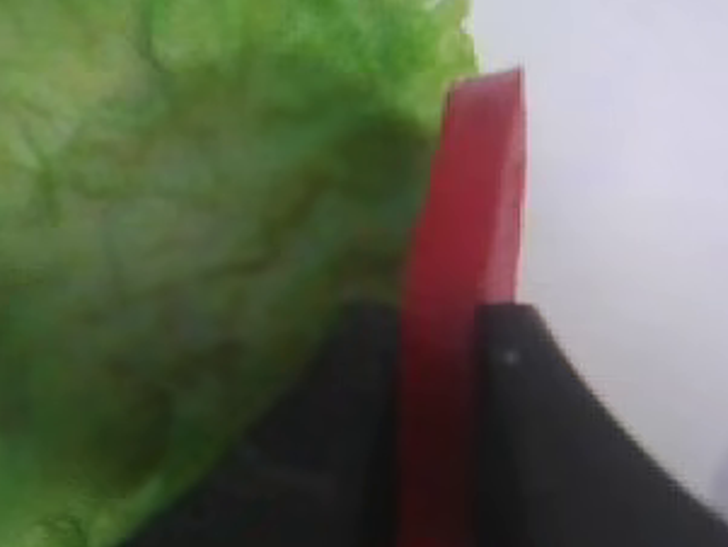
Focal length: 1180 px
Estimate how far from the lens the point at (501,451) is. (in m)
0.093 meters
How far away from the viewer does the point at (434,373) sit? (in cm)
11.4 centimeters
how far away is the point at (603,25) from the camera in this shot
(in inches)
8.6 inches
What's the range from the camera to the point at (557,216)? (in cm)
22.2 centimeters
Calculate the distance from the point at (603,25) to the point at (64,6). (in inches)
3.9 inches
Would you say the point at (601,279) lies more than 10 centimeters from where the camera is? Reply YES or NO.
YES
